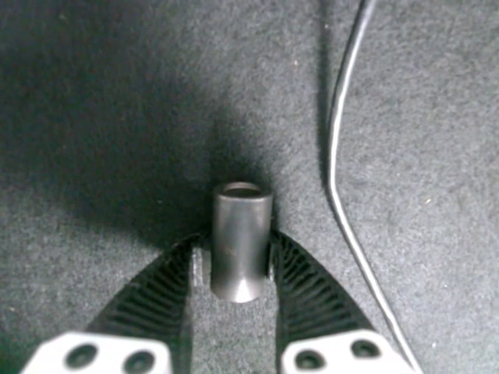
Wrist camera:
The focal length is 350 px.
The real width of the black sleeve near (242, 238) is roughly 1.8 cm.
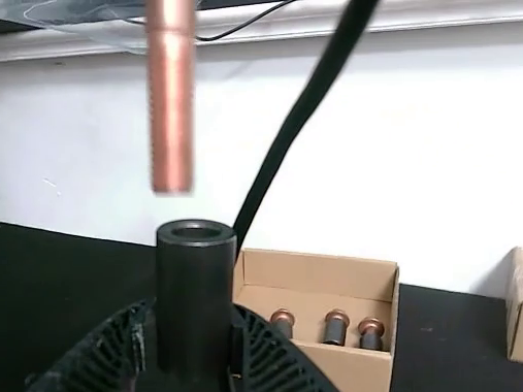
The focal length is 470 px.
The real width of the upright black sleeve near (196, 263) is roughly 2.0 cm.
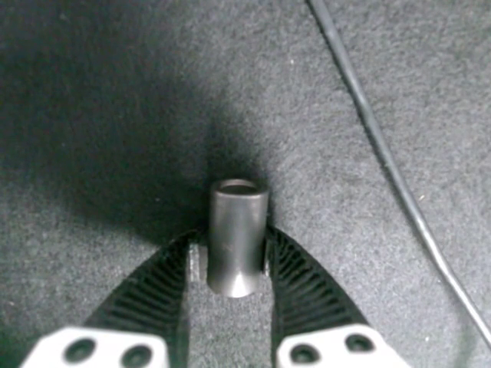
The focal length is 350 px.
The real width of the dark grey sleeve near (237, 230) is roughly 1.8 cm.
